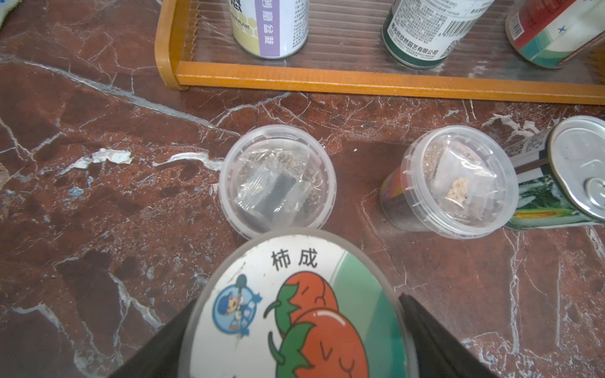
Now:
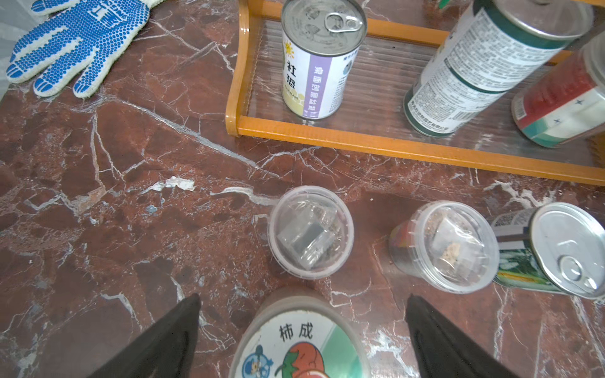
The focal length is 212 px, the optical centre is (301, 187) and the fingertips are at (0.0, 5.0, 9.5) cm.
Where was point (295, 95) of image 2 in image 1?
[244, 22]
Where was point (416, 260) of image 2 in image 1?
[416, 205]
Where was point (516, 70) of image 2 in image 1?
out of view
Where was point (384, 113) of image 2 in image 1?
[361, 47]
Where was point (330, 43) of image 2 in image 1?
out of view
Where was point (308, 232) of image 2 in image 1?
[275, 187]
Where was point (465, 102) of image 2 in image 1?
[458, 4]
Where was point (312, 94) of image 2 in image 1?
[264, 14]
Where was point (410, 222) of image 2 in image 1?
[404, 160]
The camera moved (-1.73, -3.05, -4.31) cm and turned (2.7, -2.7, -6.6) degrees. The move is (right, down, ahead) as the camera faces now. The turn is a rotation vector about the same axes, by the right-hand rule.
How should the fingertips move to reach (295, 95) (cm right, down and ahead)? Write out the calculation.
Match in image 1: (244, 22)
Lens distortion: small
Without the rotation = (244, 22) rotated by (-2.7, 2.7, 6.6) degrees = (274, 34)
Parallax in y = 34 - 95 = -61 px
Pixels from centre = 34 - 187 = -153 px
Depth = (focal length × move down - pixels from centre × move ahead) / parallax = (212 × (-3.05) - (-153) × (-4.31)) / (-61) = (-646.6 - 659.43) / (-61) = -1306.03 / (-61) = 21.4 cm
Right of the camera ≈ -0.6 cm
Down from the camera ≈ -8.8 cm
Offset = (right, down, depth) - fingertips = (-0.6, -8.8, 21.4) - (0.0, 5.0, 9.5) = (-0.6, -13.8, 11.9) cm
Would the fingertips close on that exact spot? no
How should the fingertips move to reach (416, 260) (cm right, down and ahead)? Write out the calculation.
Match in image 1: (416, 205)
Lens distortion: small, but non-square pixels can throw off triangulation
Depth ≈ 17.0 cm
Right of the camera ≈ 9.2 cm
Down from the camera ≈ 5.5 cm
Offset = (right, down, depth) - fingertips = (9.2, 5.5, 17.0) - (0.0, 5.0, 9.5) = (9.2, 0.5, 7.5) cm
Would the fingertips close on that exact spot? no
